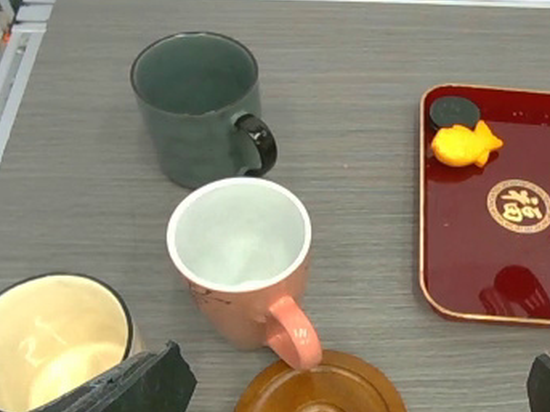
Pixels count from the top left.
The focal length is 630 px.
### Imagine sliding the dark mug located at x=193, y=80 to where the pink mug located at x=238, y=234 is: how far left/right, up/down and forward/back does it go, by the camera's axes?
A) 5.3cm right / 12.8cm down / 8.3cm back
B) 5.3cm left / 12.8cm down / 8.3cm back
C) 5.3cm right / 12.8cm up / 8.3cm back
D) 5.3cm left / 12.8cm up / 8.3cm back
A

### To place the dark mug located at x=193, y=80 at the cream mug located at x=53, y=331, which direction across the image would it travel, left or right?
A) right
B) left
B

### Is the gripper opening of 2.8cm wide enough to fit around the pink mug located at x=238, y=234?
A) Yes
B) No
B

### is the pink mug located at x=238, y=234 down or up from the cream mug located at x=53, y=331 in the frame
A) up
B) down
A

